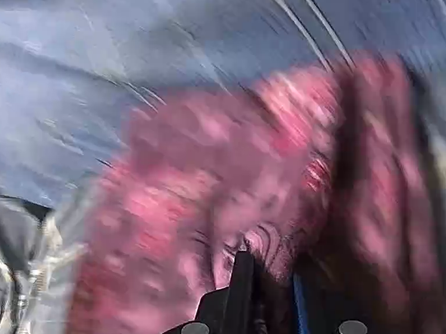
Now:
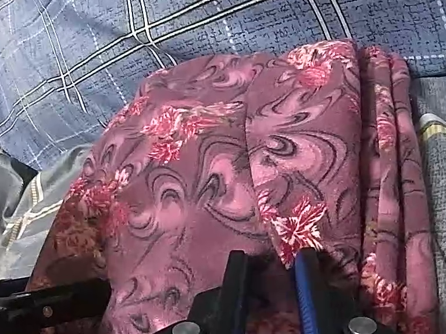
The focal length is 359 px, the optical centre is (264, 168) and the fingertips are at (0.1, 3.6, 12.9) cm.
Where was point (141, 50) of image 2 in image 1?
[117, 88]
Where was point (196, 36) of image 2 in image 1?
[170, 67]
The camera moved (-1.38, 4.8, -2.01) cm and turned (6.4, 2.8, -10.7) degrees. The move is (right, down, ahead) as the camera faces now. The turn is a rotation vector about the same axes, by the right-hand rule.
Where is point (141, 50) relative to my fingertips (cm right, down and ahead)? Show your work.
Same point in image 1: (117, 88)
Lens distortion: large, but it has little effect on this depth
Corrected for the turn = (117, 88) rotated by (-6.4, -2.8, 10.7) degrees = (114, 101)
Parallax in y = 101 - 50 = 51 px
Pixels from centre = 101 - 168 = -67 px
Depth = (focal length * move down - pixels from centre * move ahead) / parallax = (359 * 4.8 - (-67) * (-2.01)) / 51 = (1723.2 - 134.67) / 51 = 1588.53 / 51 = 31.1 cm
Right of the camera ≈ -11.6 cm
Down from the camera ≈ -11.2 cm
From the fingertips = (right, down, depth) - fingertips = (-11.6, -11.2, 31.1) - (0.1, 3.6, 12.9) = (-11.7, -14.8, 18.2) cm
Is that point where the fingertips would close? no
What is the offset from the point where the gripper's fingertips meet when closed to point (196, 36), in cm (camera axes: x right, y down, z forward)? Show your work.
Same point in image 1: (170, 67)
Lens distortion: large, but it has little effect on this depth
Corrected for the turn = (170, 67) rotated by (-6.4, -2.8, 10.7) degrees = (170, 91)
Parallax in y = 91 - 36 = 55 px
Pixels from centre = 91 - 168 = -77 px
Depth = (focal length * move down - pixels from centre * move ahead) / parallax = (359 * 4.8 - (-77) * (-2.01)) / 55 = (1723.2 - 154.77) / 55 = 1568.43 / 55 = 28.5 cm
Right of the camera ≈ -5.8 cm
Down from the camera ≈ -11.2 cm
From the fingertips = (right, down, depth) - fingertips = (-5.8, -11.2, 28.5) - (0.1, 3.6, 12.9) = (-5.9, -14.8, 15.6) cm
Is that point where the fingertips would close? no
